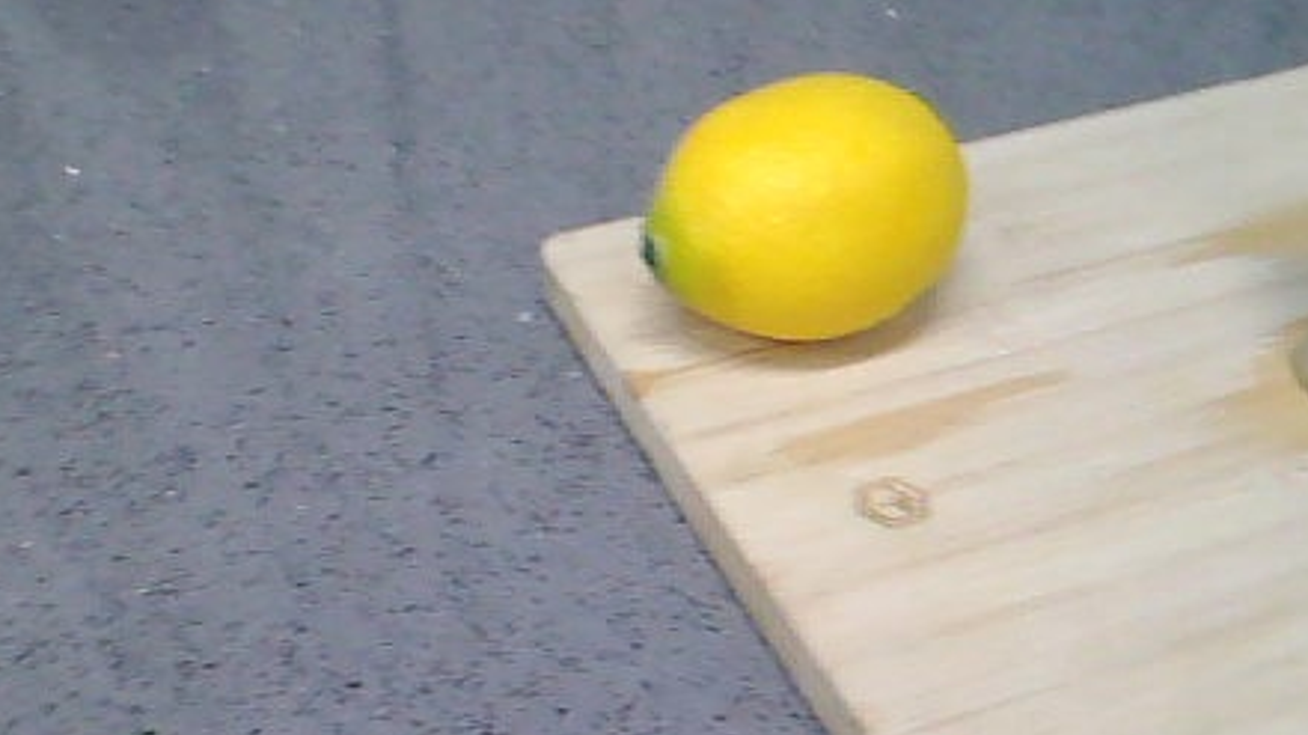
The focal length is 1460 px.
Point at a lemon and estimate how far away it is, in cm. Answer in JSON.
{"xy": [813, 200], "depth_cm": 34.3}
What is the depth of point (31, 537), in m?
0.360
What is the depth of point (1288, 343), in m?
0.392
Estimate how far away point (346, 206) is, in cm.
47.6
